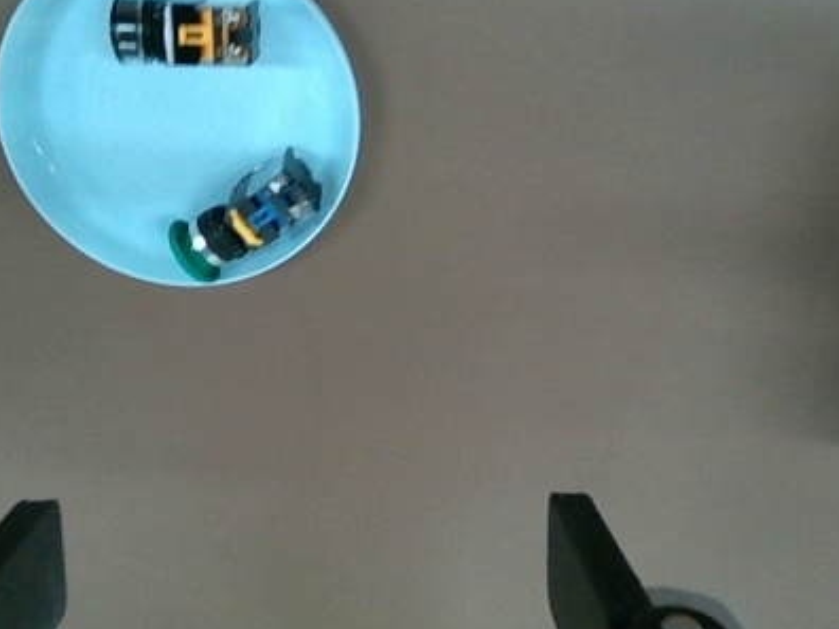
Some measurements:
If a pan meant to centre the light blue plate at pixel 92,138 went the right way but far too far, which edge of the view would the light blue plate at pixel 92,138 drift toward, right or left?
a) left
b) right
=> b)
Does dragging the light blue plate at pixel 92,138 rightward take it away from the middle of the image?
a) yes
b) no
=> b)
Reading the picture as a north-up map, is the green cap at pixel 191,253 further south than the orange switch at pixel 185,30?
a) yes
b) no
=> a)
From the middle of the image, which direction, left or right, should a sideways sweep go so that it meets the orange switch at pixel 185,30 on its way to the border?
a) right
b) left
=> b)
